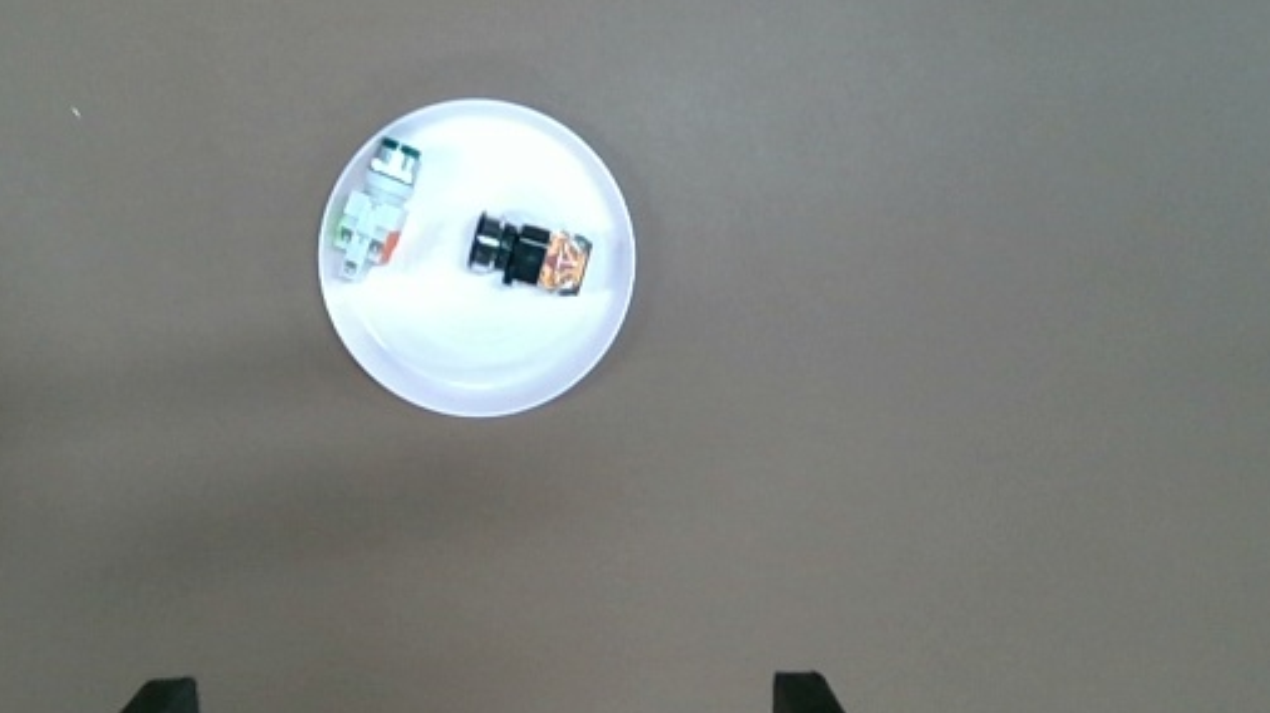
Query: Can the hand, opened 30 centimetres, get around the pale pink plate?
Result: yep
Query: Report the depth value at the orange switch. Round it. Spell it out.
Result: fifty-seven centimetres
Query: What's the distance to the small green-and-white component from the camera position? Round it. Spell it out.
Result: fifty-four centimetres
